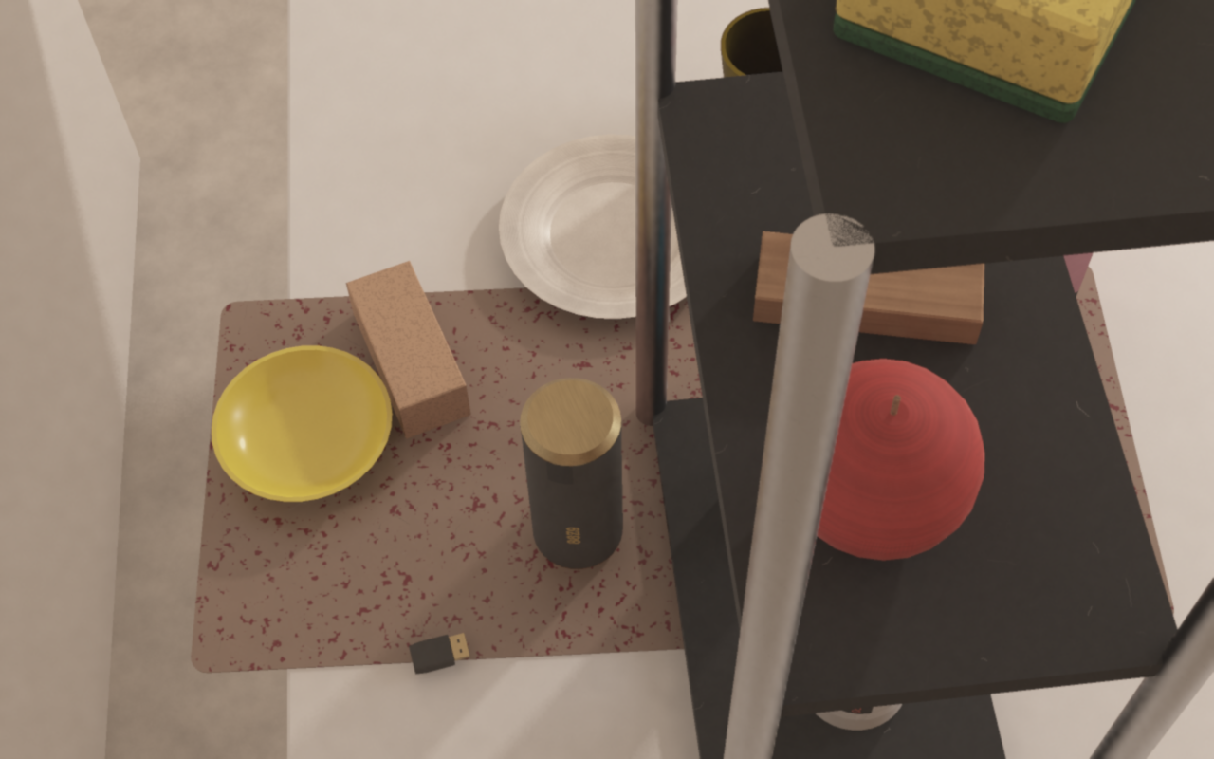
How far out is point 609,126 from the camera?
1.161 metres

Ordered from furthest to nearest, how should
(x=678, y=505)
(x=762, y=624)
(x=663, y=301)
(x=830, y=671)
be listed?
(x=678, y=505) > (x=663, y=301) > (x=830, y=671) > (x=762, y=624)

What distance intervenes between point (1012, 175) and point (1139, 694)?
34.1 cm

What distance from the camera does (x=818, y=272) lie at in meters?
0.375

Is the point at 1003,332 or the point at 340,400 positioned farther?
the point at 340,400

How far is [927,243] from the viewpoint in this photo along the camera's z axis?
0.382 m

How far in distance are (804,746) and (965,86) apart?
0.579 m

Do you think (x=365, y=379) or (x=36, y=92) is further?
(x=36, y=92)

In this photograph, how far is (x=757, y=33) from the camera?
1.110m

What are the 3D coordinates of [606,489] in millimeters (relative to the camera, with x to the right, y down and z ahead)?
(0, 59, 912)

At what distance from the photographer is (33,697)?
138.3cm

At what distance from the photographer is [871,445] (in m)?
0.605

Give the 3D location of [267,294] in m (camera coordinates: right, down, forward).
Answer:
(-0.370, -0.093, 1.846)

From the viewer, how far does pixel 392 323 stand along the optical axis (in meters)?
1.034

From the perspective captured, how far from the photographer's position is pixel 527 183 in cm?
111.8

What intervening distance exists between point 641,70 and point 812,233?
40.1 cm

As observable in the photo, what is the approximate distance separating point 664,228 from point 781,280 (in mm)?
173
